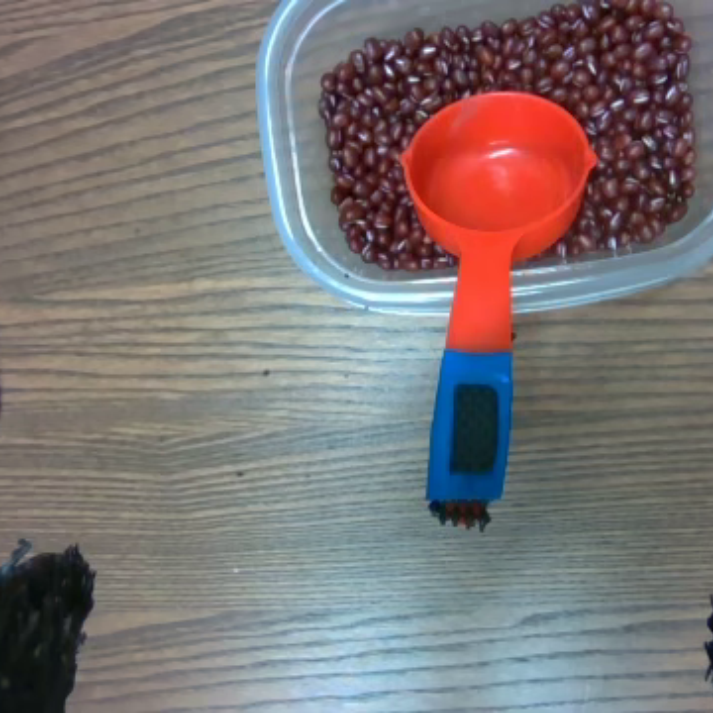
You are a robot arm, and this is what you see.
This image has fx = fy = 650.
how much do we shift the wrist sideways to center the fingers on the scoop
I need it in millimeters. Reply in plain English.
Estimate: 34 mm to the right.
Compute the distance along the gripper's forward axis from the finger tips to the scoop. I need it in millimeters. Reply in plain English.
184 mm forward.
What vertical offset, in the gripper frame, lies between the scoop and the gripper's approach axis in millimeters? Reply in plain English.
Approximately 36 mm up.
